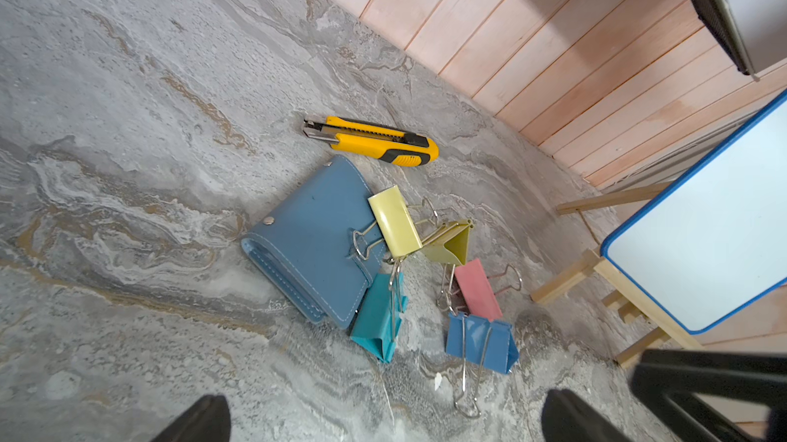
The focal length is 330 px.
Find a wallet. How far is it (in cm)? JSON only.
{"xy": [300, 247], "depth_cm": 20.1}
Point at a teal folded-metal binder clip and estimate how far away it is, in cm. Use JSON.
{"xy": [373, 330], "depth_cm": 21.3}
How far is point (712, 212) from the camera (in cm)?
31.5
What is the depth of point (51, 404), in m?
0.13
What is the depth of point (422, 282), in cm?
28.4
